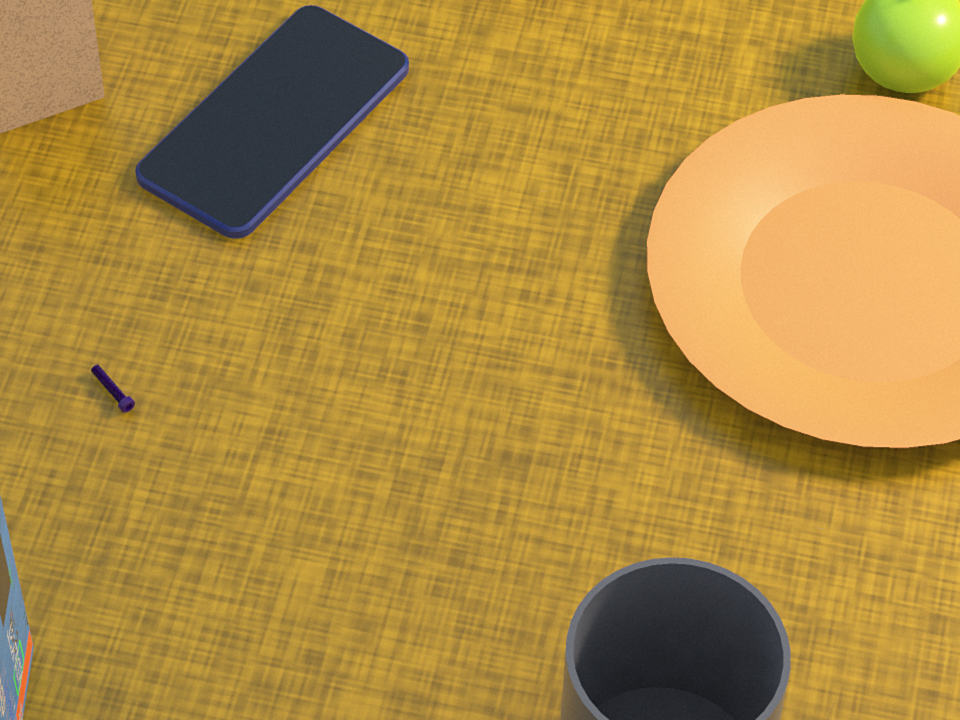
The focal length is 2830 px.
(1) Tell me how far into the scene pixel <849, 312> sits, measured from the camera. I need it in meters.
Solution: 1.38 m
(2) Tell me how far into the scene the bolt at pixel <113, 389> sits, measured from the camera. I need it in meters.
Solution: 1.35 m
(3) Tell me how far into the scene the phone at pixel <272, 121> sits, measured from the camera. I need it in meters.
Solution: 1.44 m
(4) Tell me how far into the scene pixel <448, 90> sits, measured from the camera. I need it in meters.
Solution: 1.47 m
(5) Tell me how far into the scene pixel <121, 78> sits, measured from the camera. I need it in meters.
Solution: 1.47 m
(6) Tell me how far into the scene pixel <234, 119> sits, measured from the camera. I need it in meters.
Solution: 1.44 m
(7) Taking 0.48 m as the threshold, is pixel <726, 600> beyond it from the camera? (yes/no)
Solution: yes
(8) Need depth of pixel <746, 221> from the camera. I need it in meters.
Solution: 1.41 m
